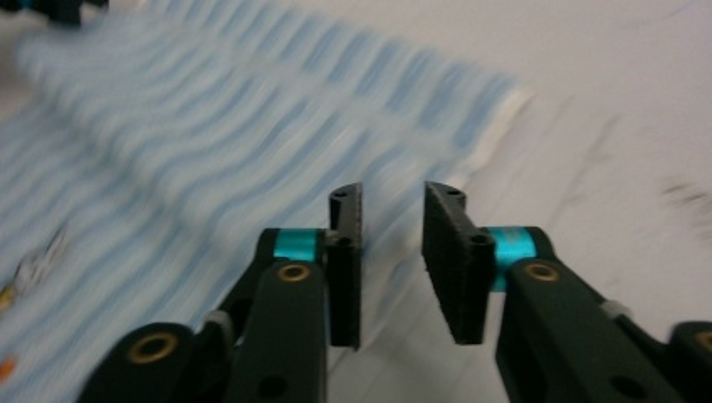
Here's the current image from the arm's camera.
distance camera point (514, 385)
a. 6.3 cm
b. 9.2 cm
a
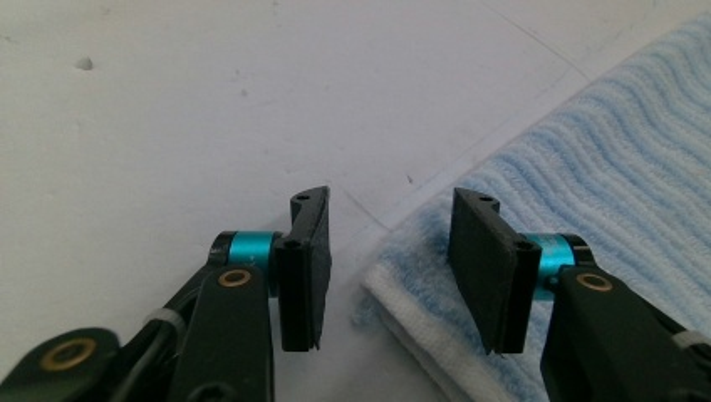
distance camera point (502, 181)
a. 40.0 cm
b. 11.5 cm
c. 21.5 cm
b
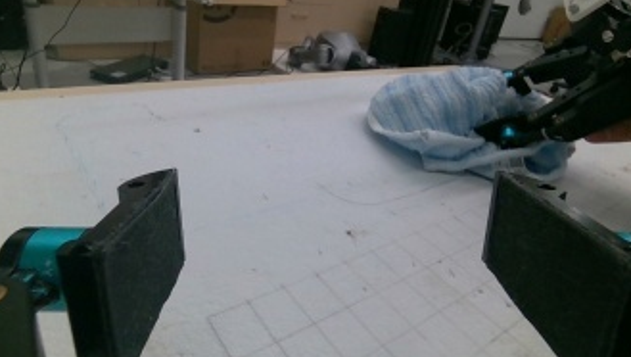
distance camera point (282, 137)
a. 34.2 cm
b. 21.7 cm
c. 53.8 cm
a
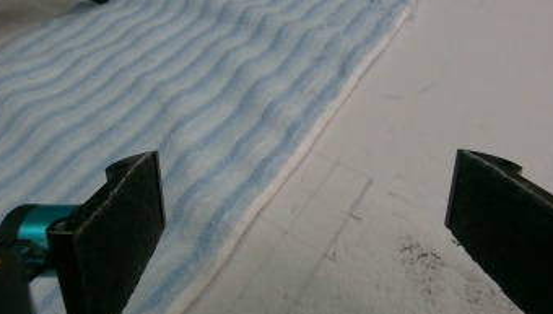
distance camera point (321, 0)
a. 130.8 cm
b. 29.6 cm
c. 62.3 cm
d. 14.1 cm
b
